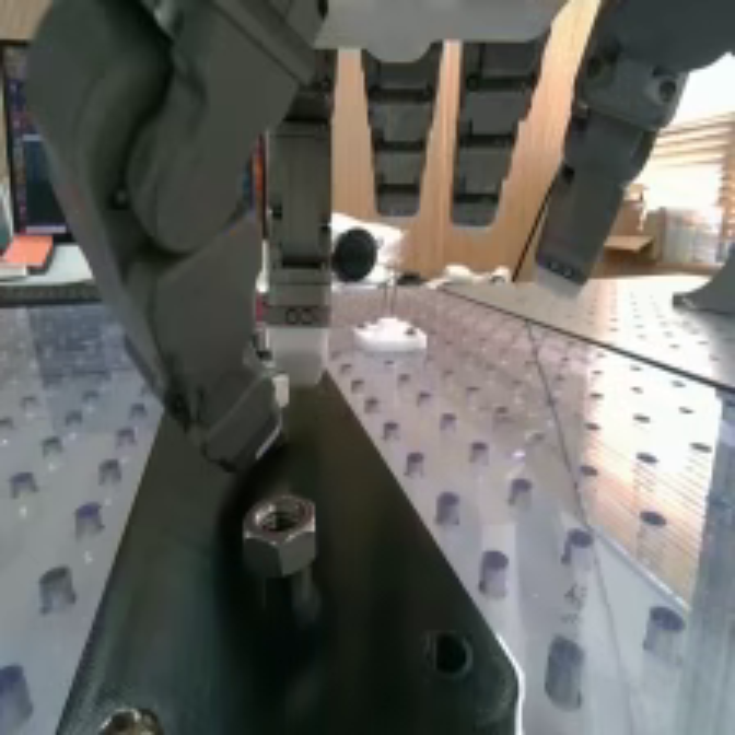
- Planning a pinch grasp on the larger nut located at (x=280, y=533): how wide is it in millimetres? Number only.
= 12
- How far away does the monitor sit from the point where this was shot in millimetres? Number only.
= 968
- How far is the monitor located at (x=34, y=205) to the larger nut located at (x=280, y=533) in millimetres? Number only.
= 1178
